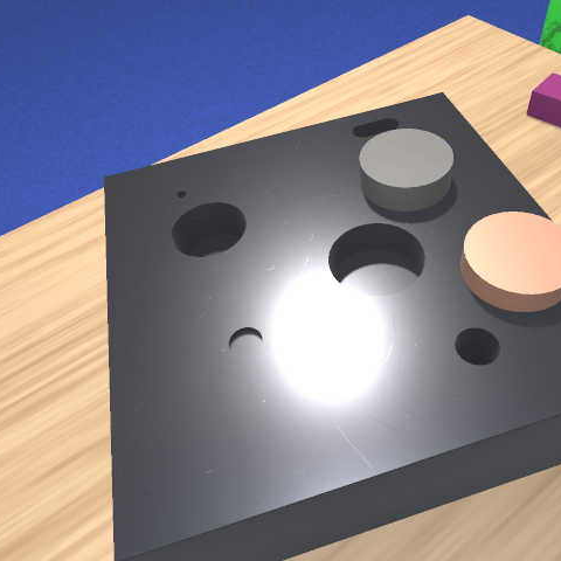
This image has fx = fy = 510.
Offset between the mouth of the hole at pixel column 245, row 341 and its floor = 0.003m
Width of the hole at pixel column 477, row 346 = 0.018m
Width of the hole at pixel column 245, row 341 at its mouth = 0.015m
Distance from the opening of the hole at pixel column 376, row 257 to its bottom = 0.020m
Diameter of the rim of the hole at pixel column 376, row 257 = 0.046m
